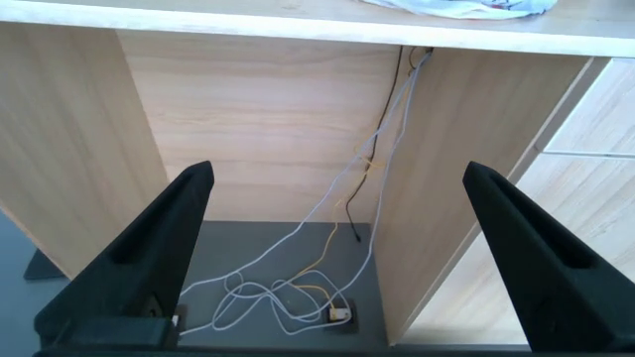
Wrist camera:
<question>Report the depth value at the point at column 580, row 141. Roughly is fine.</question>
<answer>42 cm</answer>
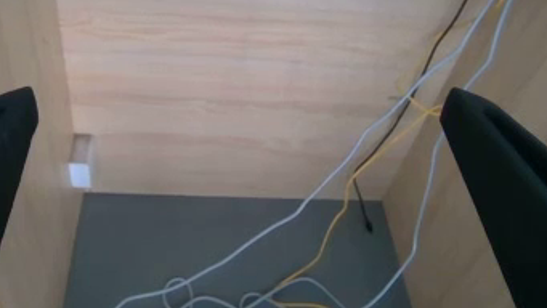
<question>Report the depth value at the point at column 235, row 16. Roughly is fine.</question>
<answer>95 cm</answer>
